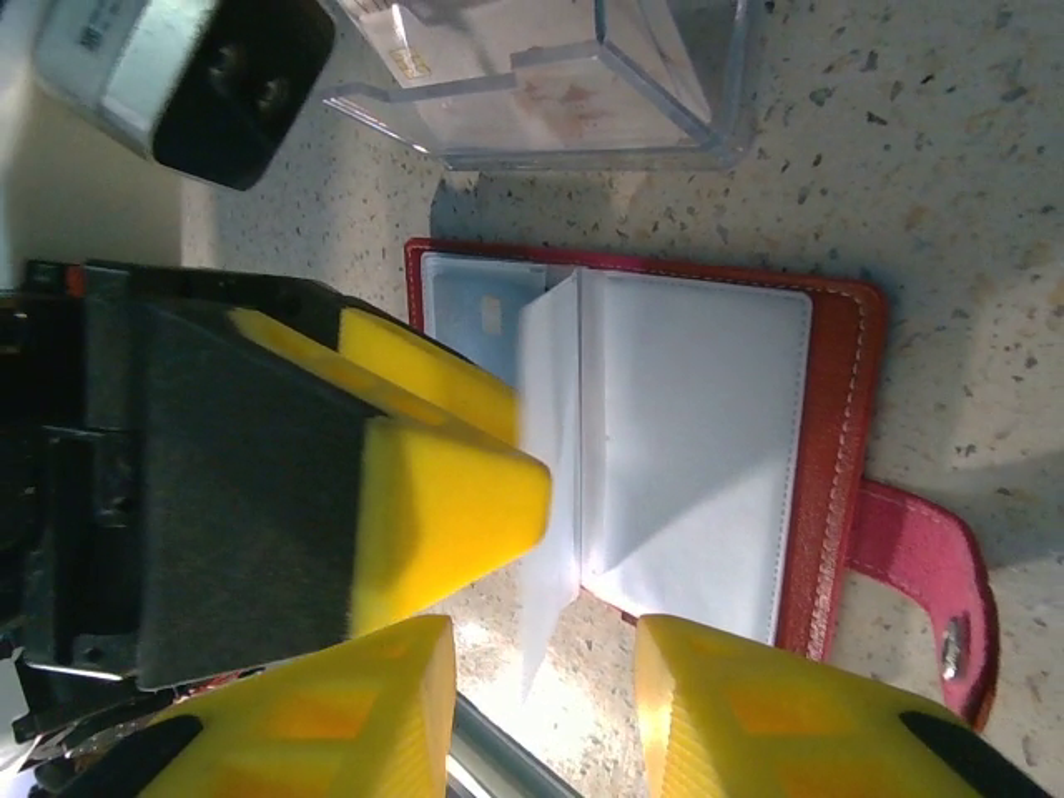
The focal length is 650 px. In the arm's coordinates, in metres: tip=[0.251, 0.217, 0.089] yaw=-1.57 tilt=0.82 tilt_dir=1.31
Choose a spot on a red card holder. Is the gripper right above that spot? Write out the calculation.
Red card holder: at (848, 333)
Going straight down, the gripper lands at: (782, 499)
Error right in the picture ≈ 0.009 m
Error up in the picture ≈ 0.038 m
Picture right, in the arm's axes = (cos(yaw), sin(yaw)) = (cos(-1.57), sin(-1.57)) = (0.001, -1.000)
Picture up, in the arm's axes = (-sin(yaw), cos(yaw)) = (1.000, 0.001)
Move = error right * picture right + error up * picture up = 0.009 * (0.001, -1.000) + 0.038 * (1.000, 0.001) = (0.038, -0.009) m
Target = tip + move = (0.251, 0.217) + (0.038, -0.009) = (0.289, 0.208) m
Distance to move = sqrt(0.038^2 + (-0.009)^2) = 0.039 m
Lined up (within 0.02 m)? 0.039 >= 0.02, so no
